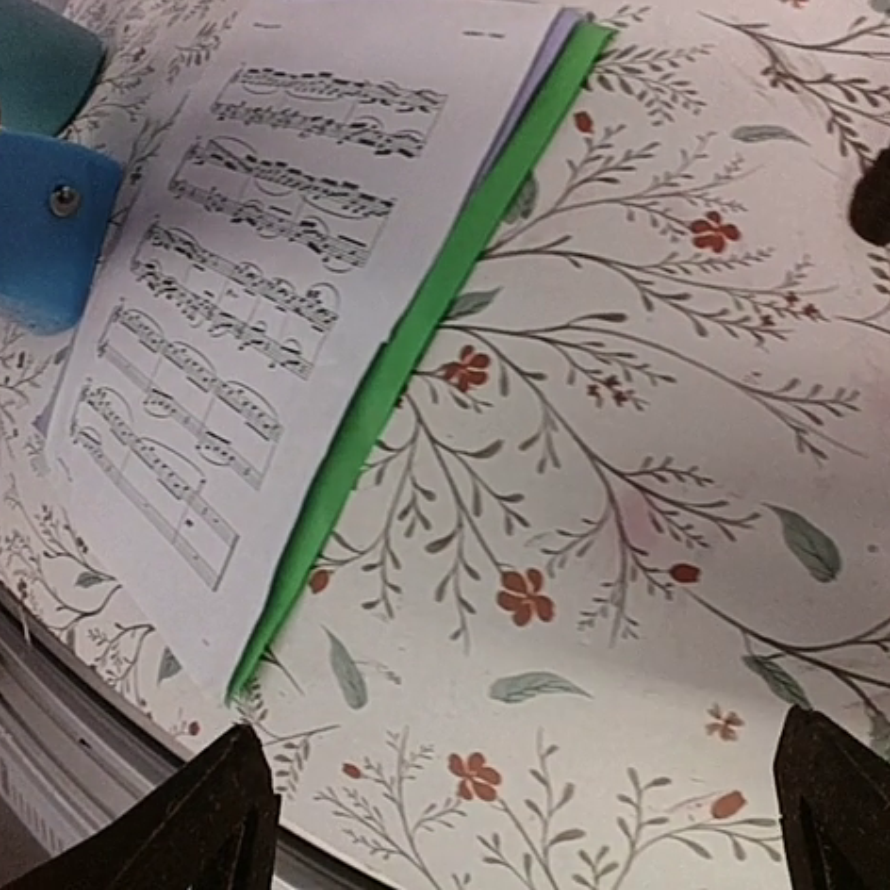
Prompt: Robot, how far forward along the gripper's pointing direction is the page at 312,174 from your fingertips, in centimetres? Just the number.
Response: 20.4

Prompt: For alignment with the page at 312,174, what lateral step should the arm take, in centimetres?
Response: 8.6 to the left

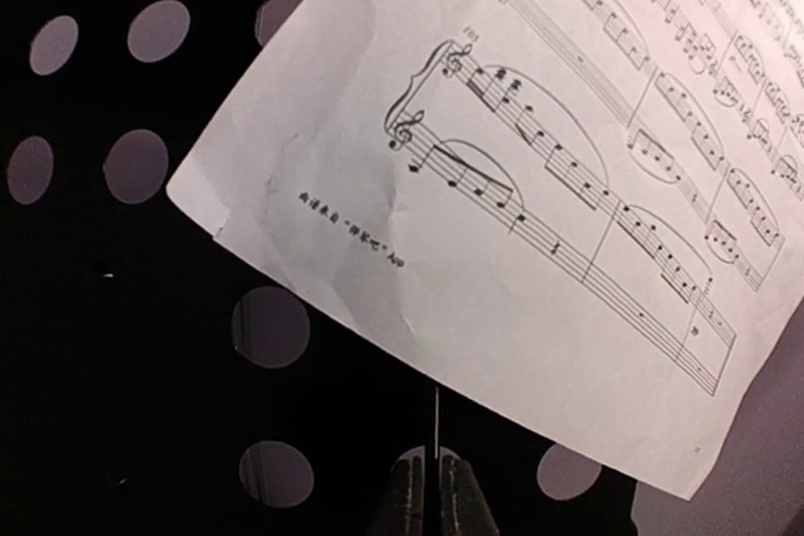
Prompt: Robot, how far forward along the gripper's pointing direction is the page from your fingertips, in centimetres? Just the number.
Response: 6.7

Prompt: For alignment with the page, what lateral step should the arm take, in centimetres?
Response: 3.3 to the right

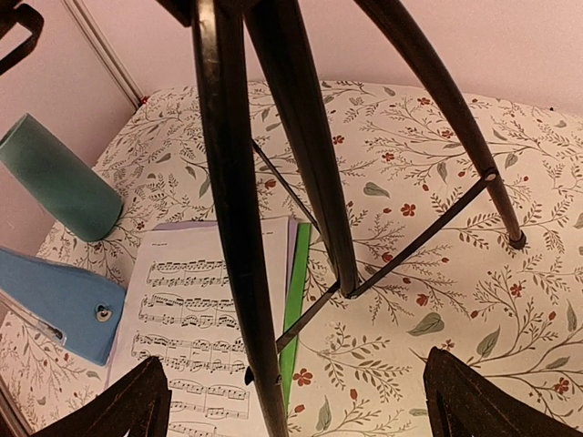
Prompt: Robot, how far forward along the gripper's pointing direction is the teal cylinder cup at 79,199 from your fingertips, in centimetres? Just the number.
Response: 28.6

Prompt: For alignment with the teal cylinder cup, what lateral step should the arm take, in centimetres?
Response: 30.5 to the left

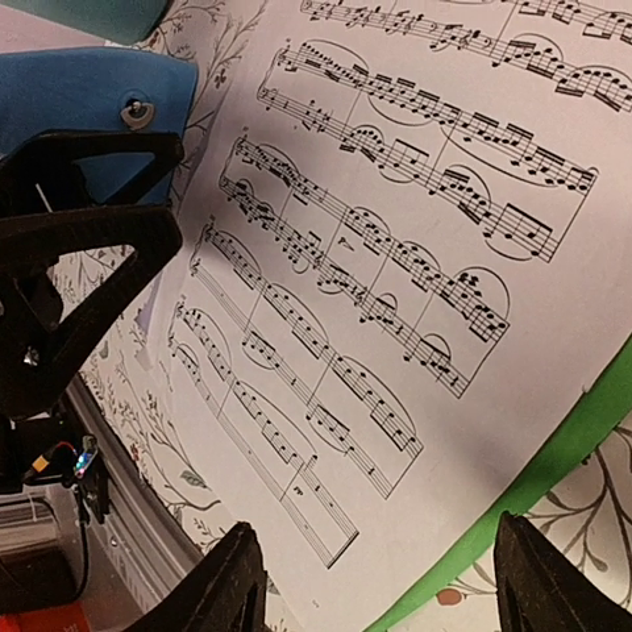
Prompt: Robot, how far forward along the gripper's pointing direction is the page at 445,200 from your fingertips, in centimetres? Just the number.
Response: 7.1

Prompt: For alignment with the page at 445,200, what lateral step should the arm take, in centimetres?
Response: 2.1 to the right

